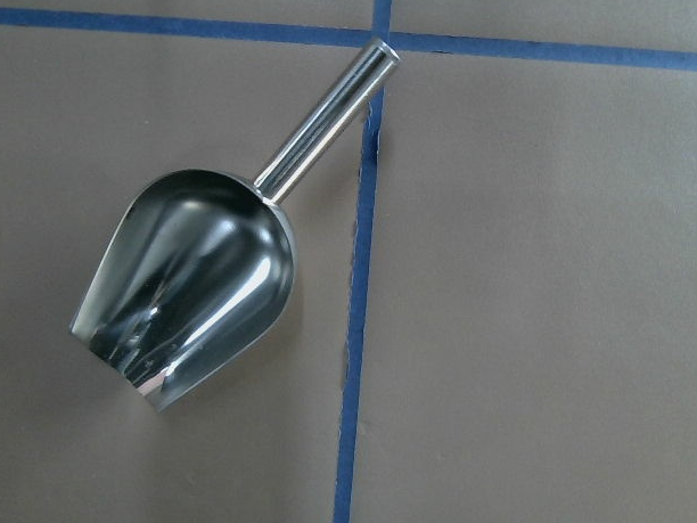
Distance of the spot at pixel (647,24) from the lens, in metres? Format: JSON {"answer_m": 0.298}
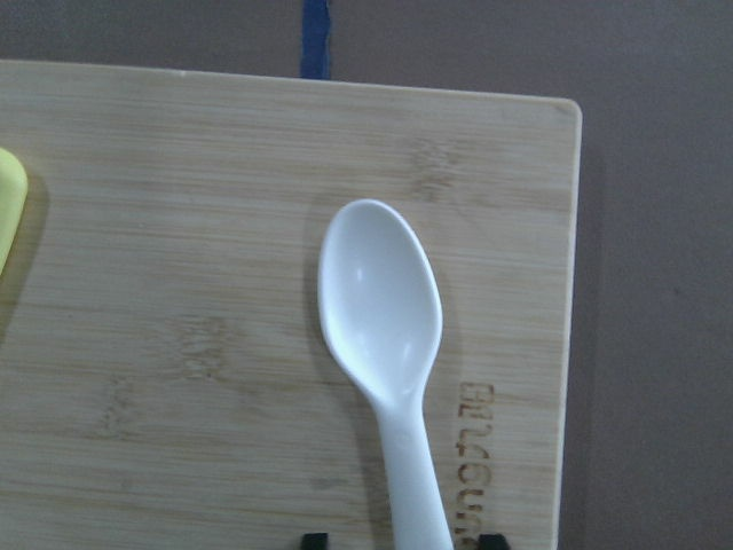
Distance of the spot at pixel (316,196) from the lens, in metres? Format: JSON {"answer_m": 0.161}
